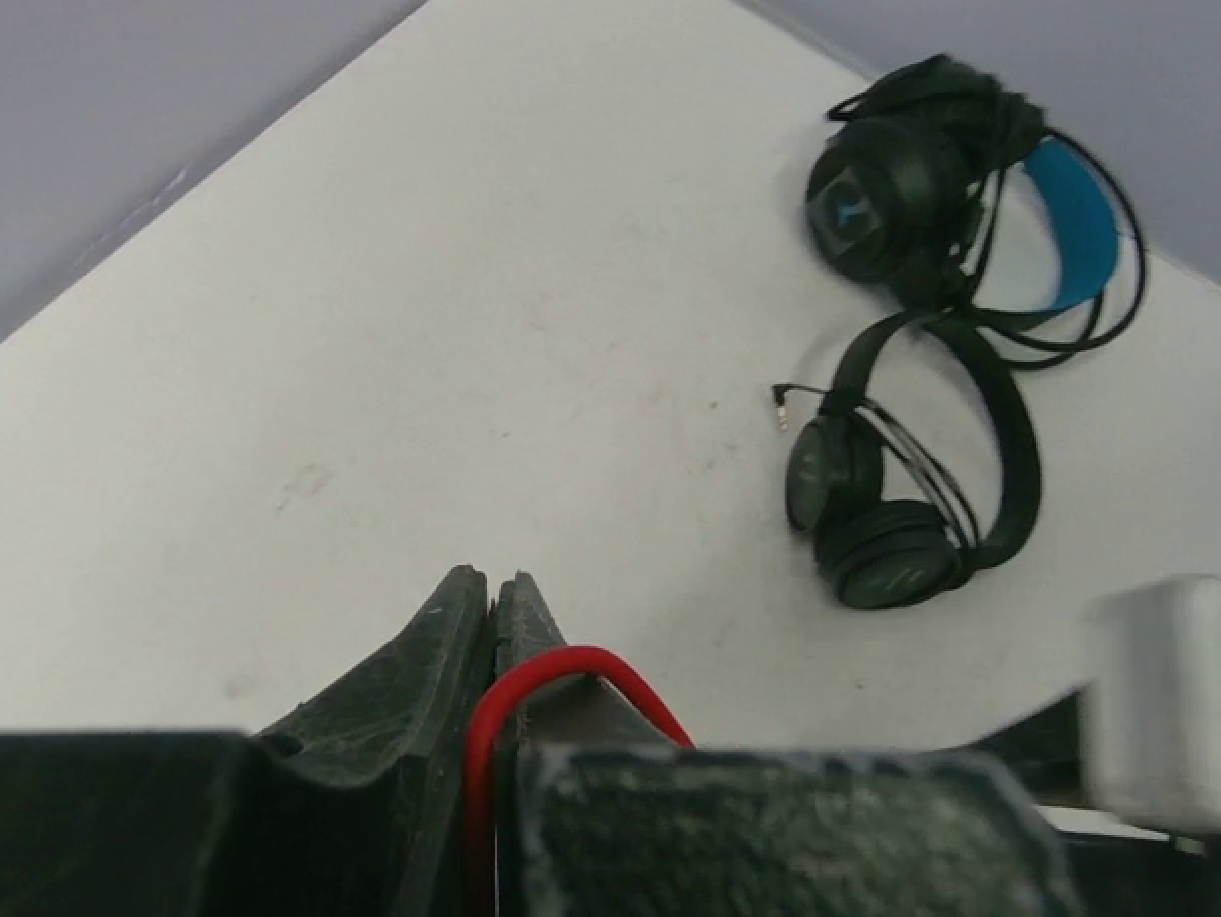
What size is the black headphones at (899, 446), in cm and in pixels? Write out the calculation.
Physical size ≈ 14.3 cm
Opposite edges: (850, 347), (966, 580)
Size in the image = √((966 − 850)² + (580 − 347)²) = 260 px
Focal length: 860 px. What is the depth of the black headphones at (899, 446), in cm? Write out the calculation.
Depth = focal length × physical size / size in the image = 860 × 14.3 / 260 = 47.3 cm
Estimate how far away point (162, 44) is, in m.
0.492
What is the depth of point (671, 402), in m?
0.538
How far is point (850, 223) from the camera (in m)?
0.534
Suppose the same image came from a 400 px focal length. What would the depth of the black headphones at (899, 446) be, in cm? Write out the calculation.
Depth = focal length × physical size / size in the image = 400 × 14.3 / 260 = 22.0 cm
